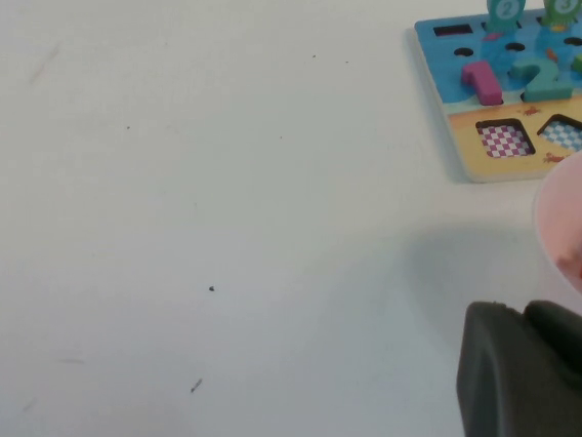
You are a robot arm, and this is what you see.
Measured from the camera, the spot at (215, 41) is 0.514 m away.
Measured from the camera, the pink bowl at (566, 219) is 0.309 m away.
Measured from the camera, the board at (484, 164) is 0.382 m away.
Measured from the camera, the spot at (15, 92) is 0.485 m away.
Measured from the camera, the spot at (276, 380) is 0.291 m away.
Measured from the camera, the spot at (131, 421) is 0.282 m away.
